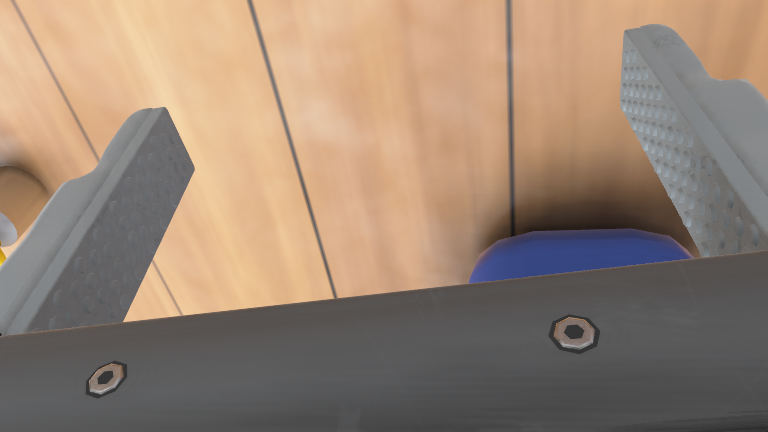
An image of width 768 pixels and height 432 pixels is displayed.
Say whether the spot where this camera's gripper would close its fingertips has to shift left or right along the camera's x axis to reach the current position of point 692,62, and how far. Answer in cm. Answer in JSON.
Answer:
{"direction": "right", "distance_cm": 6.0}

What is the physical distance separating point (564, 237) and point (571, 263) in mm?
23

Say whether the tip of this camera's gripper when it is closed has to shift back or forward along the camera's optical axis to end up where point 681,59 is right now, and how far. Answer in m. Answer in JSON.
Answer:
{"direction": "back", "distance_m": 0.030}

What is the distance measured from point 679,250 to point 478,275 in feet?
0.329

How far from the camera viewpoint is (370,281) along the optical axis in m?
0.396

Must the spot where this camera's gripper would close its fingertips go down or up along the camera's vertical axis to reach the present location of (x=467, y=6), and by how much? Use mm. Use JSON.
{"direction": "up", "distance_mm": 67}

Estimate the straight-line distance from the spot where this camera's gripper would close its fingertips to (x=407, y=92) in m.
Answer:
0.158

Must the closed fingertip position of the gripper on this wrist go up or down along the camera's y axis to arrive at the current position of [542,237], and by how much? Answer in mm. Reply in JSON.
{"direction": "down", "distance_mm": 39}

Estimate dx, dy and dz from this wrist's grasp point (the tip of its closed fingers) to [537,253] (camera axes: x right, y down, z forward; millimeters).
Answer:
(76, 47, 154)

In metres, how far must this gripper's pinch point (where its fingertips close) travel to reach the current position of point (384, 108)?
0.163

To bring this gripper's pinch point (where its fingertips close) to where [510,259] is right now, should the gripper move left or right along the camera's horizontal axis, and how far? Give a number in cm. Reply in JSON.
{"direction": "right", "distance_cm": 6.4}

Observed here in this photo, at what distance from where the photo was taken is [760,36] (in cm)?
26.4

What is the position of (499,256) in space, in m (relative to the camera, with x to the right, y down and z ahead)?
(0.060, 0.021, 0.314)

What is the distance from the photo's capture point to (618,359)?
56 mm

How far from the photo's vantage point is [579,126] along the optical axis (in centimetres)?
30.4

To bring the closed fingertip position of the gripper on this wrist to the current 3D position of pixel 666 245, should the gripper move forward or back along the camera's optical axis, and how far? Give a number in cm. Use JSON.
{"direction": "forward", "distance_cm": 15.3}

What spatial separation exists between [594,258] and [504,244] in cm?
4.8

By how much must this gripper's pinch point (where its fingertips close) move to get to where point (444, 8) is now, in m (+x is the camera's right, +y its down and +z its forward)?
(0.026, -0.067, 0.124)

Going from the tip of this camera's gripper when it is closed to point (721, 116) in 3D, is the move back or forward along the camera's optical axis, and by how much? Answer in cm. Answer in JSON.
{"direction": "back", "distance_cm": 4.8}

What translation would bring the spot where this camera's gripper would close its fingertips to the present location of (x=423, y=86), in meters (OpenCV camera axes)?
(0.018, -0.037, 0.150)
